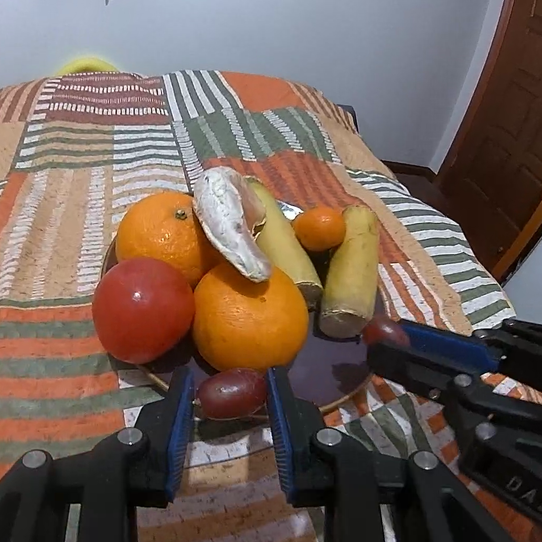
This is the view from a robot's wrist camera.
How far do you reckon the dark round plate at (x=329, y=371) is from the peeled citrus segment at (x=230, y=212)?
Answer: 11.0 cm
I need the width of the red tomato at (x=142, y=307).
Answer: 4.9 cm
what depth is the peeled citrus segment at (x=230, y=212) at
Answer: 14.6 cm
